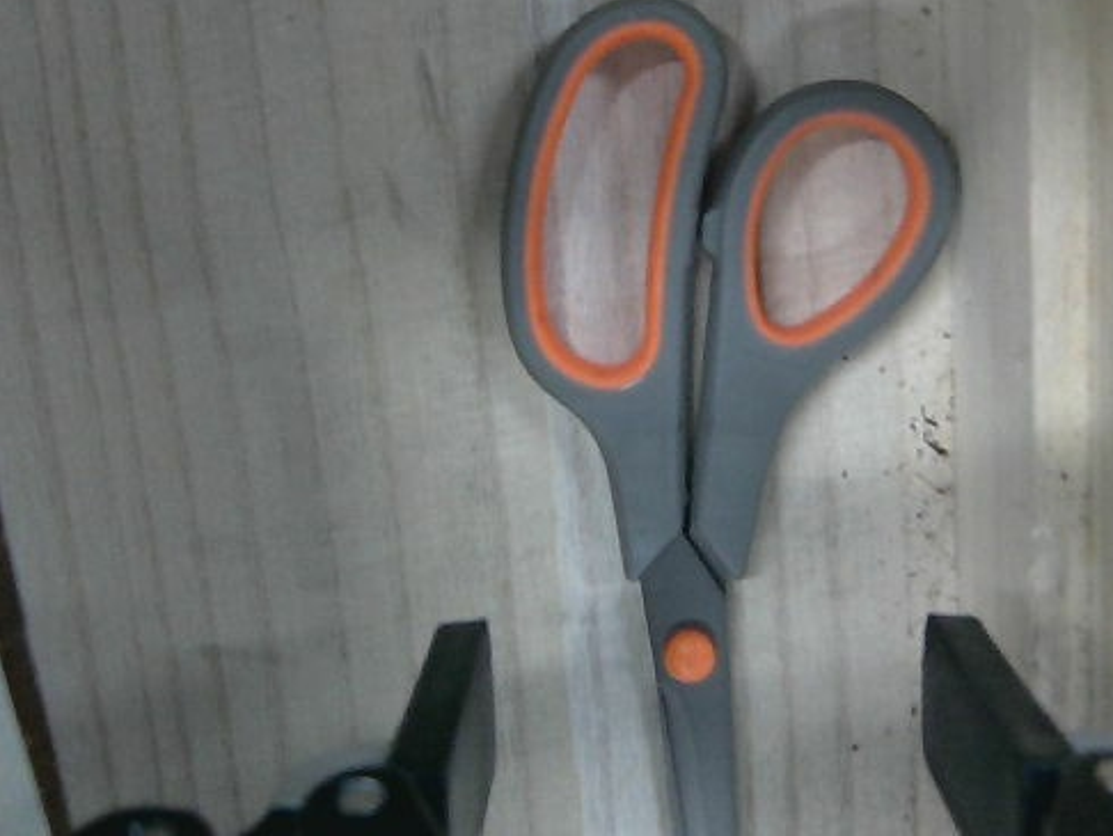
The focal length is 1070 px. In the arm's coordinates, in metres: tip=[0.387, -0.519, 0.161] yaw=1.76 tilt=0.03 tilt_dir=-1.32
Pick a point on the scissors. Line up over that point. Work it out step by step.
Scissors: pixel (692, 495)
Going straight down, the gripper lands at: (694, 568)
Offset right in the picture: about 0.000 m
Offset up in the picture: about 0.014 m
Picture right, in the arm's axes = (cos(yaw), sin(yaw)) = (cos(1.76), sin(1.76)) = (-0.188, 0.982)
Picture up, in the arm's axes = (-sin(yaw), cos(yaw)) = (-0.982, -0.188)
Move = offset right * picture right + offset up * picture up = 0.000 * (-0.188, 0.982) + 0.014 * (-0.982, -0.188) = (-0.014, -0.003) m
Target = tip + move = (0.387, -0.519) + (-0.014, -0.003) = (0.373, -0.522) m
Length of the move = sqrt((-0.014)^2 + (-0.003)^2) = 0.014 m
Lined up already (within 0.02 m)? 0.014 < 0.02, so yes
